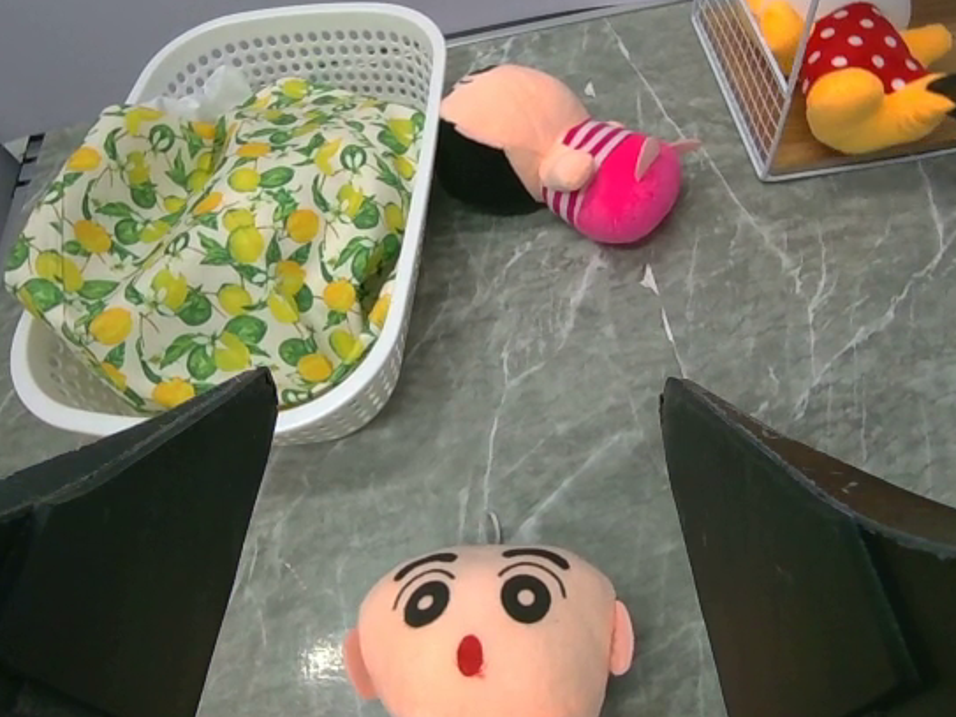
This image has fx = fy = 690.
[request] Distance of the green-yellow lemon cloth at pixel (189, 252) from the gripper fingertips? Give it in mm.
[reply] 321 mm.
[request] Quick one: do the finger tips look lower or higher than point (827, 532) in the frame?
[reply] Higher.
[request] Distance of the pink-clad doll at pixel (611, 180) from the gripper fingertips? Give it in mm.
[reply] 317 mm.
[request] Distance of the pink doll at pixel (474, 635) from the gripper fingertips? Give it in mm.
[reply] 179 mm.
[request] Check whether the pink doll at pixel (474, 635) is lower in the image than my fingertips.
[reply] Yes.
